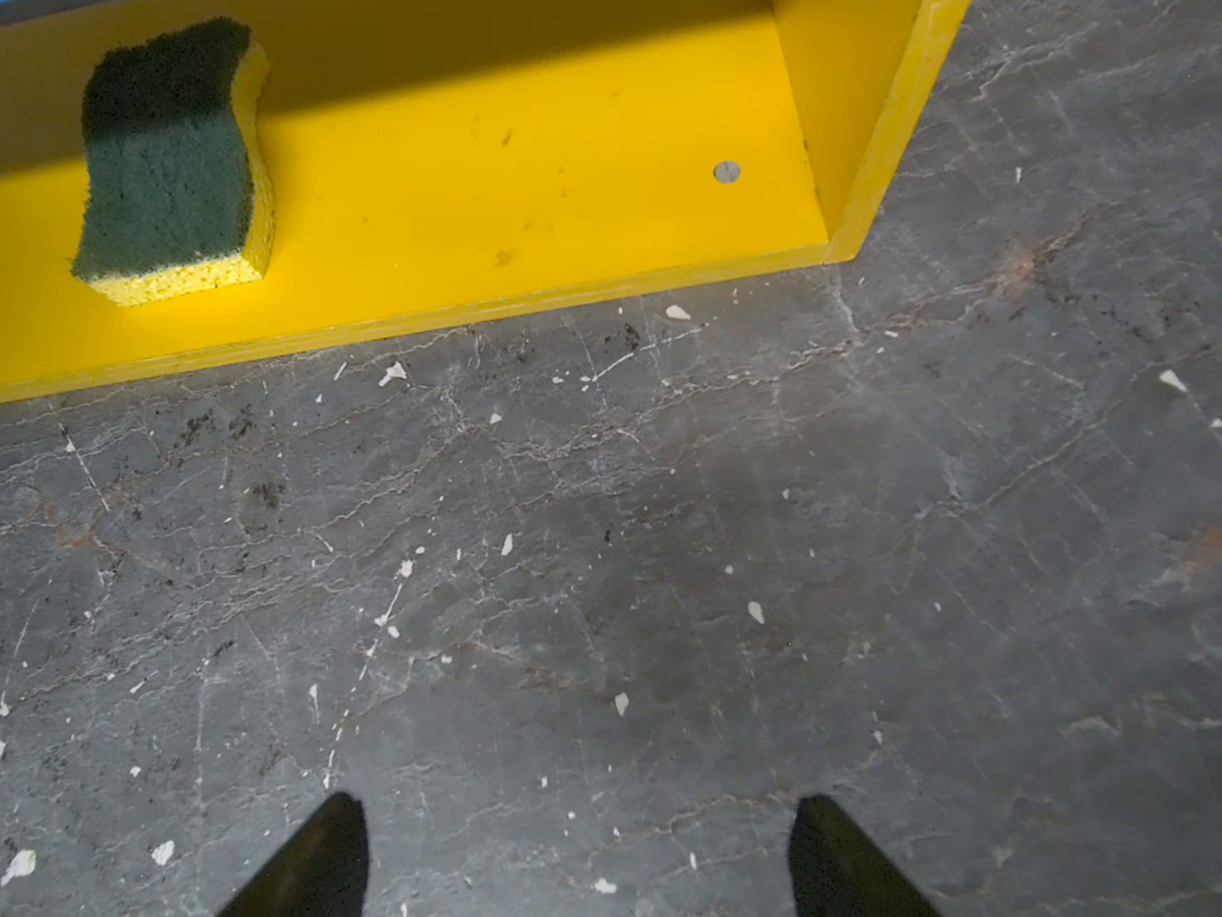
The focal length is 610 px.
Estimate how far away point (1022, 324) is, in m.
0.211
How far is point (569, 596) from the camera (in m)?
0.205
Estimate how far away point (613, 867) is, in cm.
18.0
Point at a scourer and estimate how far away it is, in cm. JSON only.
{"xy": [179, 208], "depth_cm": 23.2}
